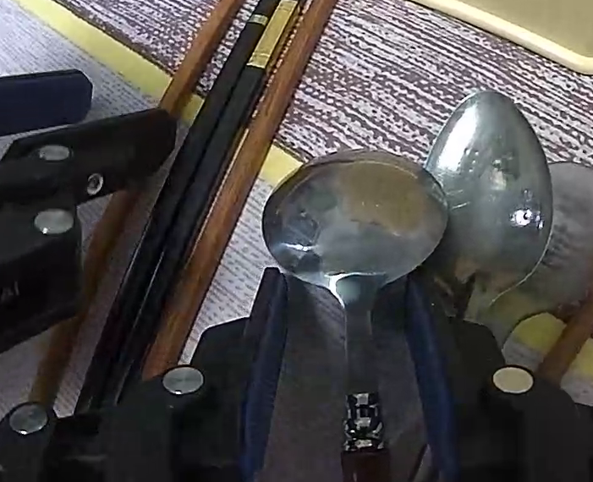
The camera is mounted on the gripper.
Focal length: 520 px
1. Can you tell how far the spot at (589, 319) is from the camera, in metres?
The depth is 0.119 m.
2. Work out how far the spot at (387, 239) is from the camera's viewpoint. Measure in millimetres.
119 mm, roughly.
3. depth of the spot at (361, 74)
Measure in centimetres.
It's 15.9 cm away.
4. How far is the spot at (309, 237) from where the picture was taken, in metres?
Somewhere near 0.122 m.
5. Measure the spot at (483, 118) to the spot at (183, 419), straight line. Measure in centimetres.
10.1 cm or so.
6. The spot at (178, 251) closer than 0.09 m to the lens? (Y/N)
N
